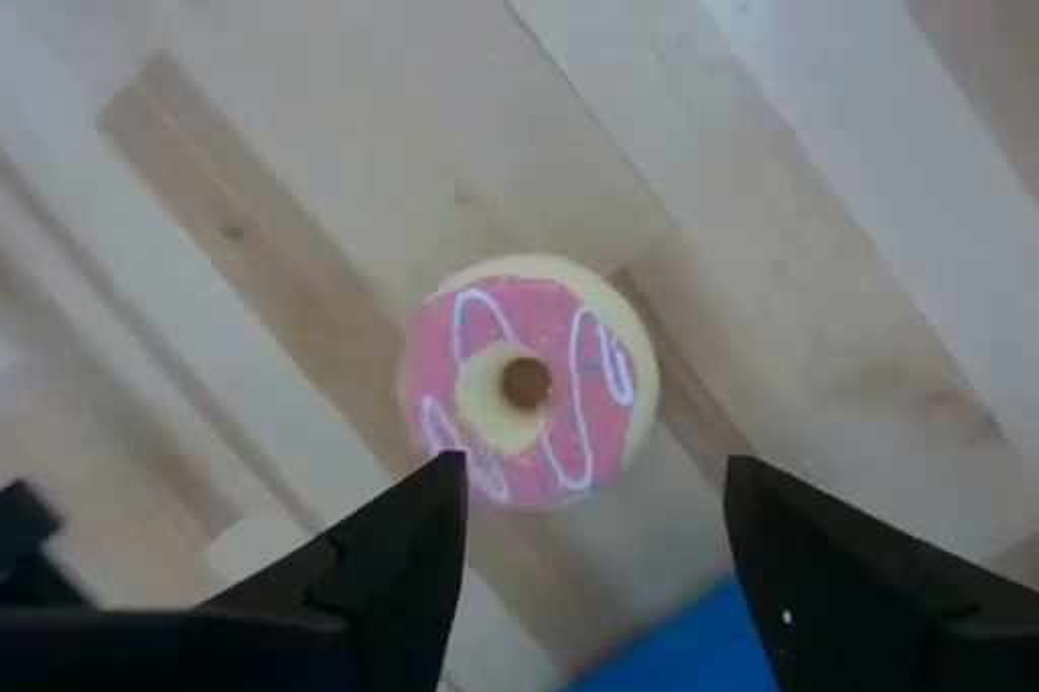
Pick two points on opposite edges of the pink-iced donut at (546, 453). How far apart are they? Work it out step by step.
Physical size ≈ 7.8 cm
Edges: (429, 300), (628, 454)
Size in pixels = √((628 - 429)² + (454 - 300)²) = 252 px
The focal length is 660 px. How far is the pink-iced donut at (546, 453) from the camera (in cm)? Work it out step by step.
Depth = focal length · physical size / size in pixels = 660 · 7.8 / 252 = 20.4 cm
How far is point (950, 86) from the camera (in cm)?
19.5
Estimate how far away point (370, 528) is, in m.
0.08
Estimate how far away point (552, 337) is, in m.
0.20
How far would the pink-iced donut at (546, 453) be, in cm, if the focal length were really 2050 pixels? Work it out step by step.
Depth = focal length · physical size / size in pixels = 2050 · 7.8 / 252 = 63.5 cm
